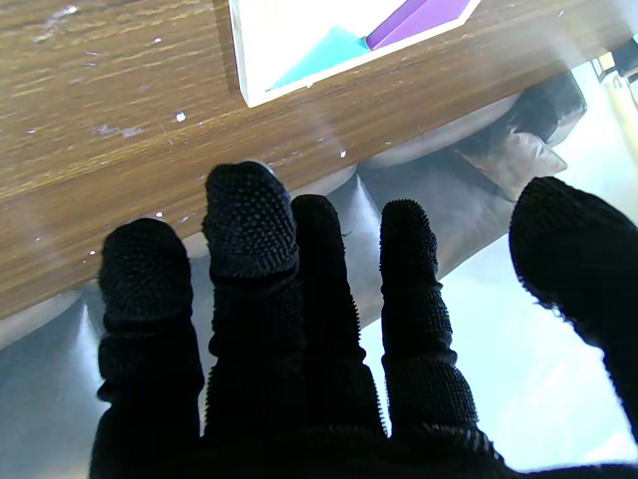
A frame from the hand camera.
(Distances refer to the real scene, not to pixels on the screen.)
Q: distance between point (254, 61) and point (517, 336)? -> 593 millimeters
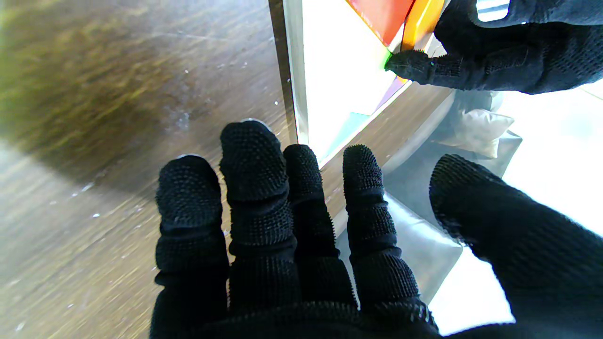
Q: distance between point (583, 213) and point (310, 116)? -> 740 millimeters
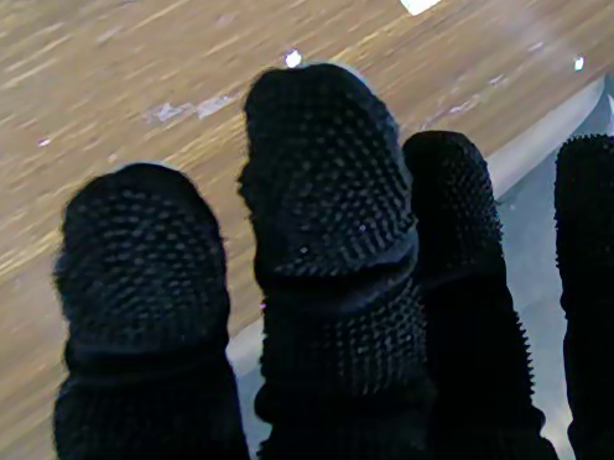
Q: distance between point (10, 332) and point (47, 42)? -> 132 millimeters
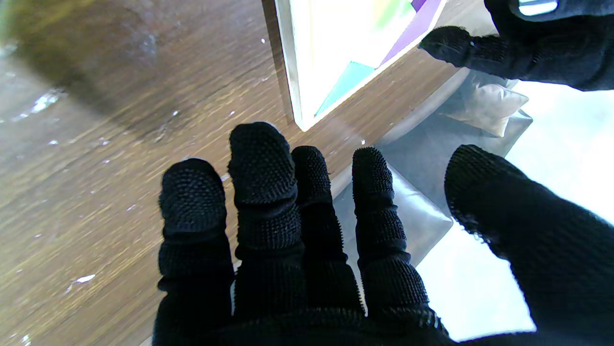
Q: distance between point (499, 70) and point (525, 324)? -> 486 millimeters
